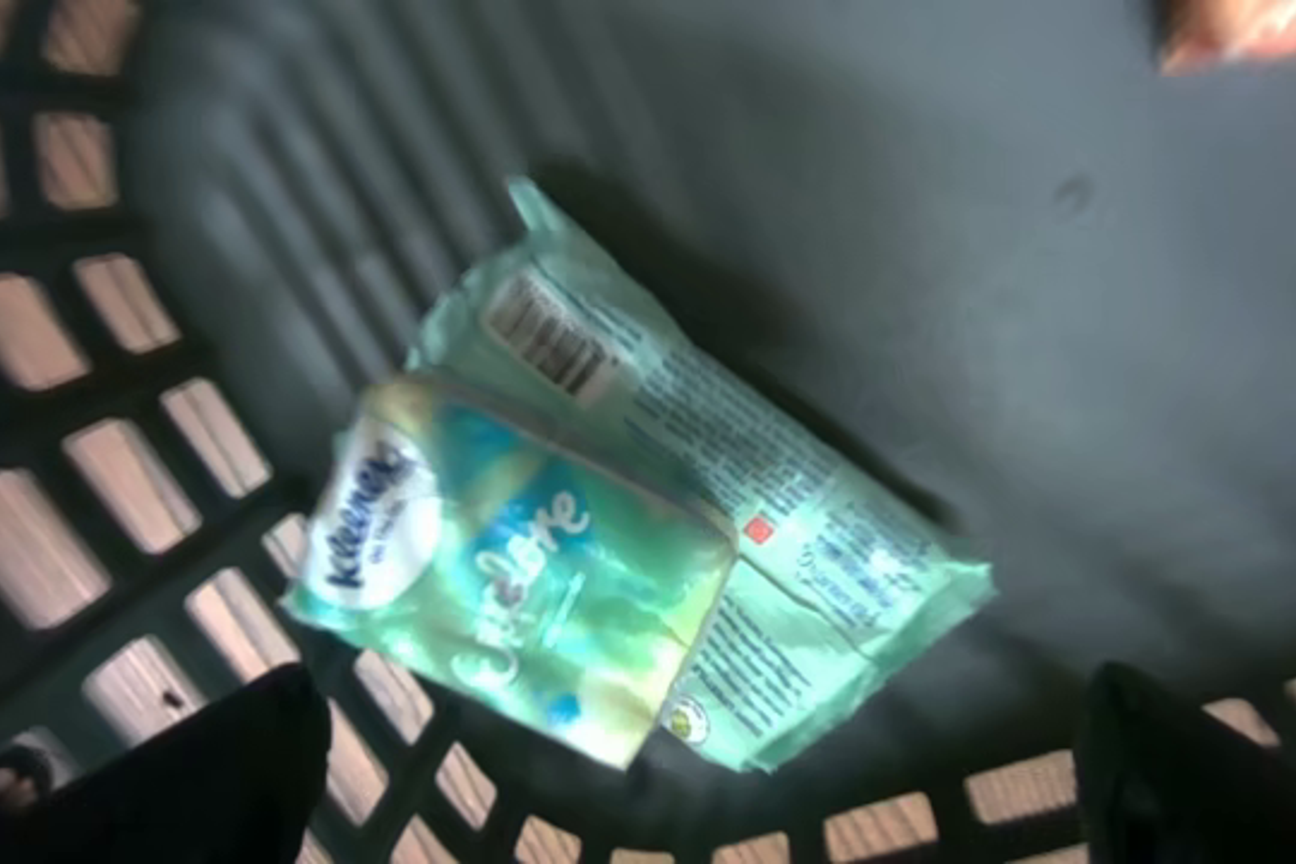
how wide would u say the blue-green packet at column 522, row 562 is
I need it in millimeters.
Answer:
70
How far off is the teal pack at column 850, row 586 from whoever took this picture? I need it in millimeters.
Answer:
165
